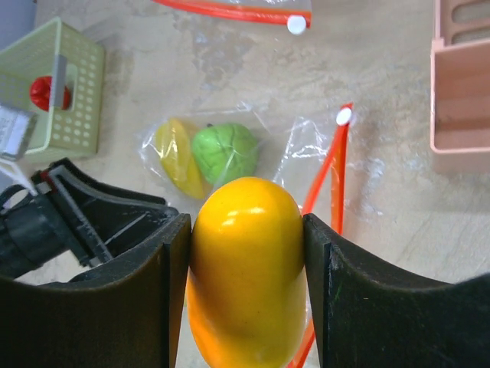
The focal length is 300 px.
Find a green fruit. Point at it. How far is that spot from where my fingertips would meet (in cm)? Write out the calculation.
Where the fingertips would meet: pixel (247, 220), depth ≈ 15.0 cm
Green fruit: pixel (225, 153), depth ≈ 28.6 cm
Forward = object depth - fingertip depth = 28.6 - 15.0 = 13.6 cm
Right of the fingertips ≈ -2.2 cm
Down from the fingertips ≈ -4.8 cm
Distance = √(forward² + right² + down²) = √(13.6² + (-2.2)² + (-4.8)²) = 14.6 cm
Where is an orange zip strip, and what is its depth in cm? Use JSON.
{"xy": [246, 13], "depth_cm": 26.8}
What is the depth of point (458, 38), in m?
0.245
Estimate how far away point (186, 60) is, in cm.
41.5
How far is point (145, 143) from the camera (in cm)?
44.3
